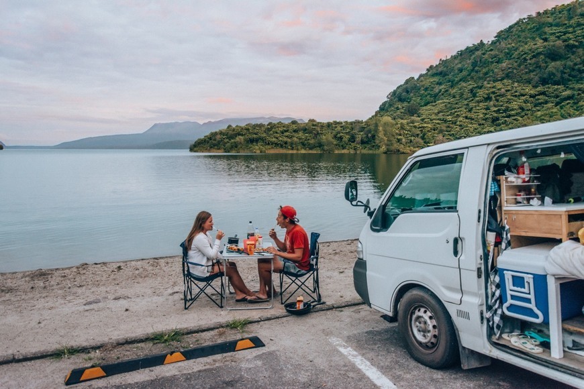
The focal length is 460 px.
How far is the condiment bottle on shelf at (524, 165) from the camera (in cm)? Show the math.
Endpoints: (523, 151), (523, 183)
Actual span ~ 28.5 cm
Apparent span = 183 - 151 = 32 px
Depth = focal length * actual span / apparent span = 460 * 28.5 / 32 = 409.7 cm
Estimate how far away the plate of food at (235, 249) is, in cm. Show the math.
Endpoints: (226, 247), (243, 249)
Actual span ~ 26.0 cm
Apparent span = sqrt((243 - 226)**2 + (249 - 247)**2) = 17 px
Depth = focal length * actual span / apparent span = 460 * 26.0 / 17 = 703.5 cm
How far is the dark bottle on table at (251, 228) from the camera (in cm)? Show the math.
Endpoints: (249, 220), (249, 238)
Actual span ~ 27.2 cm
Apparent span = 238 - 220 = 18 px
Depth = focal length * actual span / apparent span = 460 * 27.2 / 18 = 695.1 cm
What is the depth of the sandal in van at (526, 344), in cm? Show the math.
Endpoints: (510, 337), (543, 351)
Actual span ~ 28.5 cm
Apparent span = sqrt((543 - 510)**2 + (351 - 337)**2) = 36 px
Depth = focal length * actual span / apparent span = 460 * 28.5 / 36 = 364.2 cm
